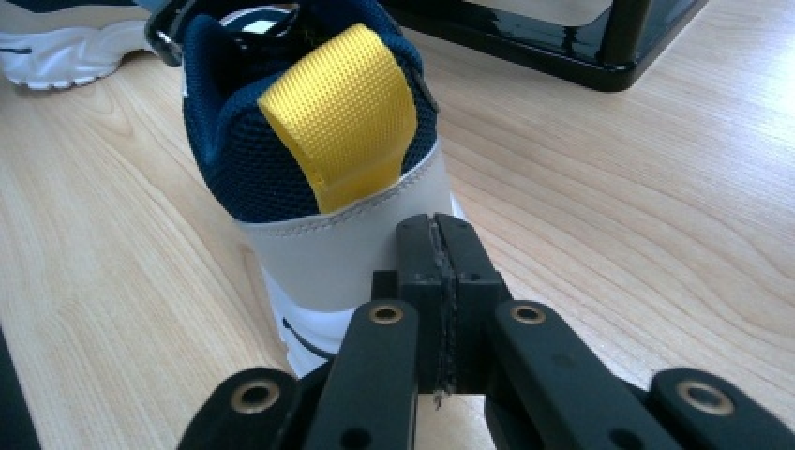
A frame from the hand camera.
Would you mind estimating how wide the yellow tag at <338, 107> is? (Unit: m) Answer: 0.027 metres
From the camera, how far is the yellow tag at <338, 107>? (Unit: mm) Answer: 78 millimetres
